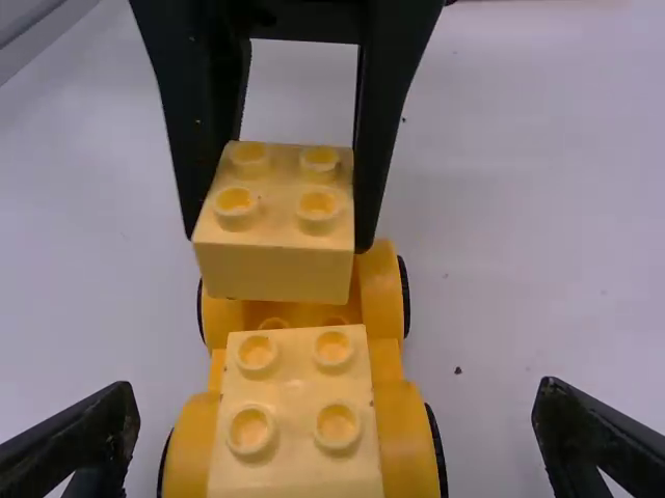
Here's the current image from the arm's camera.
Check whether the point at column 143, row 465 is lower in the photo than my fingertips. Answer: Yes.
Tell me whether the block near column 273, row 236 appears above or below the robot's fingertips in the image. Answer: The block near column 273, row 236 appears above the robot's fingertips in the image.
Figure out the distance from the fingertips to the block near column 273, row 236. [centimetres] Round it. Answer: Distance is 4cm.
